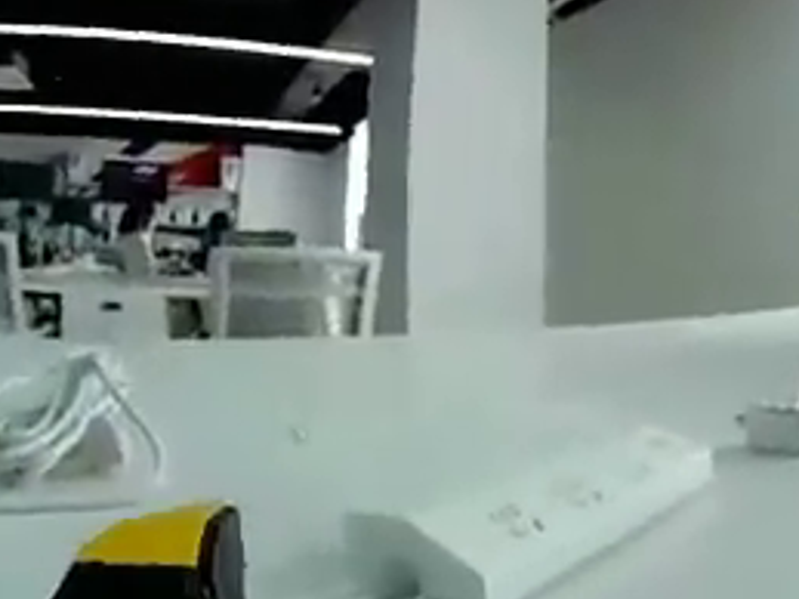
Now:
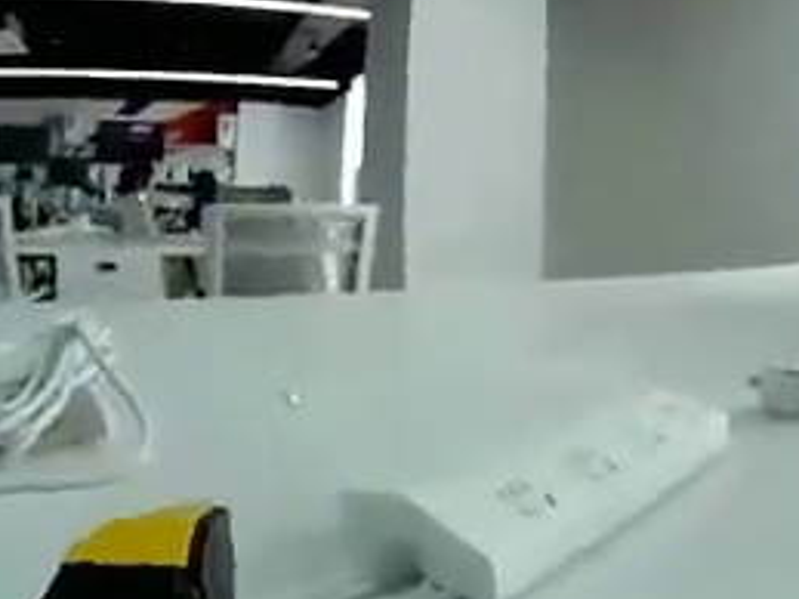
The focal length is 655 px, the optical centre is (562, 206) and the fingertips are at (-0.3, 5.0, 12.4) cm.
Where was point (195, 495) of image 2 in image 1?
[206, 498]
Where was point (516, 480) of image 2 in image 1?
[507, 504]
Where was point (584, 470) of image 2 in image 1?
[572, 498]
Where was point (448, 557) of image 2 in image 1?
[443, 573]
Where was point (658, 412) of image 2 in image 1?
[646, 445]
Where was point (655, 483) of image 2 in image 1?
[641, 511]
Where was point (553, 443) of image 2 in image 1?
[544, 472]
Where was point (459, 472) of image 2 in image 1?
[455, 497]
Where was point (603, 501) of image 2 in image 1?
[589, 527]
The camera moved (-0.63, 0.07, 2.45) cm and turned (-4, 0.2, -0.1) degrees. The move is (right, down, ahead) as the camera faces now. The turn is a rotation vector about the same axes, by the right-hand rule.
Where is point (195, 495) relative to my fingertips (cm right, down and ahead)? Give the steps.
Same point in image 1: (206, 498)
Lens distortion: too large to triangulate
Depth ≈ 26.1 cm
Right of the camera ≈ -18.0 cm
Down from the camera ≈ 14.1 cm
Offset = (right, down, depth) − fingertips = (-18.0, 14.1, 26.1) − (-0.3, 5.0, 12.4) = (-17.7, 9.1, 13.7) cm
If I closed now, would that point be between the fingertips? no
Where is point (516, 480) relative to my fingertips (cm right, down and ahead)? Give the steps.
Same point in image 1: (507, 504)
Lens distortion: too large to triangulate
Depth ≈ 26.0 cm
Right of the camera ≈ -2.0 cm
Down from the camera ≈ 11.6 cm
Offset = (right, down, depth) − fingertips = (-2.0, 11.6, 26.0) − (-0.3, 5.0, 12.4) = (-1.7, 6.6, 13.6) cm
If I closed now, would that point be between the fingertips? no
